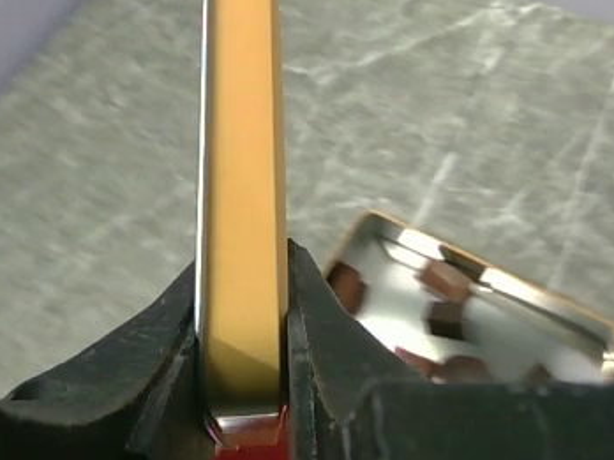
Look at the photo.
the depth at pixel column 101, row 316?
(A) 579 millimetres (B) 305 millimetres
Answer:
A
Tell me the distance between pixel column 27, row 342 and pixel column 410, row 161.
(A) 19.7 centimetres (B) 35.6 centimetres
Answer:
B
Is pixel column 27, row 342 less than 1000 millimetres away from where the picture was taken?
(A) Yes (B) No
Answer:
A
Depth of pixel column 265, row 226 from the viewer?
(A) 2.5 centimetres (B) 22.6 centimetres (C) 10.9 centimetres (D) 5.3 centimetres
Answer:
C
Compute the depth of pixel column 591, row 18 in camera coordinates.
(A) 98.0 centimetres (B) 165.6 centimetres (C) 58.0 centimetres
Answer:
C
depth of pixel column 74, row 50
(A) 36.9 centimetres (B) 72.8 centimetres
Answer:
B
